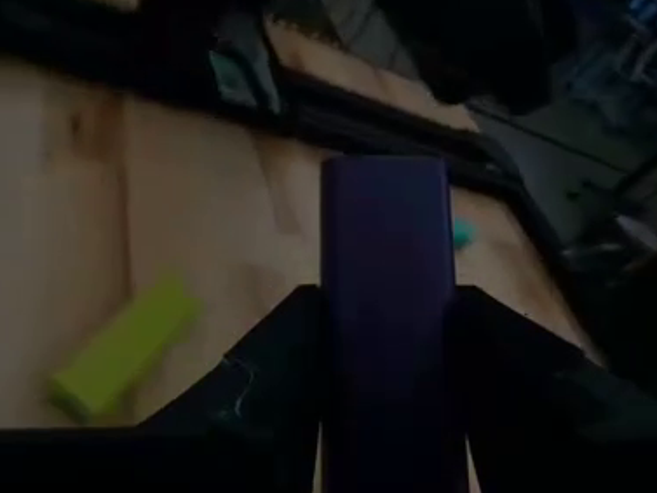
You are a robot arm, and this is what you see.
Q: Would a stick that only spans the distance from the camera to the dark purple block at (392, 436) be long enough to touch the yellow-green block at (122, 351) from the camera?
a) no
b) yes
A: a
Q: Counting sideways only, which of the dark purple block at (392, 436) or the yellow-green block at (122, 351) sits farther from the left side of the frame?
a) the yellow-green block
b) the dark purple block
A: b
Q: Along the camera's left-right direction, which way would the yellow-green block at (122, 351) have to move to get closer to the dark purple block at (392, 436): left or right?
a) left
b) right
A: b
